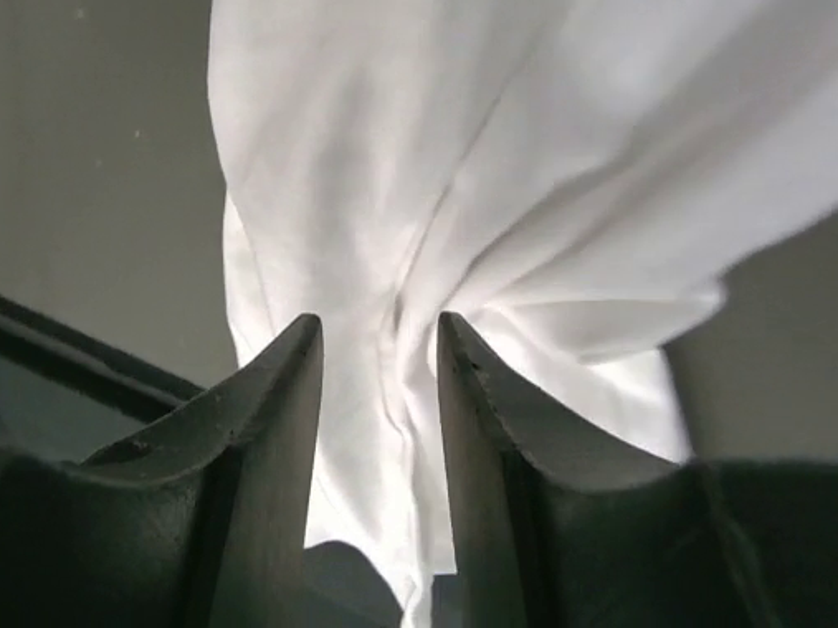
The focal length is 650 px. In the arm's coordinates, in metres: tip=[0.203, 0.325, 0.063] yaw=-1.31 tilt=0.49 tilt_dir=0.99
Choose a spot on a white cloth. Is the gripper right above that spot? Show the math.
White cloth: at (536, 78)
Where the gripper would land: (439, 223)
Offset right in the image ≈ 0.023 m
Offset up in the image ≈ 0.047 m
Image right, in the arm's axes = (cos(yaw), sin(yaw)) = (cos(-1.31), sin(-1.31)) = (0.258, -0.966)
Image up, in the arm's axes = (-sin(yaw), cos(yaw)) = (0.966, 0.258)
Move = offset right × image right + offset up × image up = 0.023 × (0.258, -0.966) + 0.047 × (0.966, 0.258) = (0.051, -0.010) m
New position = tip + move = (0.203, 0.325) + (0.051, -0.010) = (0.254, 0.315) m
Length of the move = √(0.051² + (-0.010)²) = 0.052 m
Lined up (within 0.02 m)? 0.052 ≥ 0.02, so no
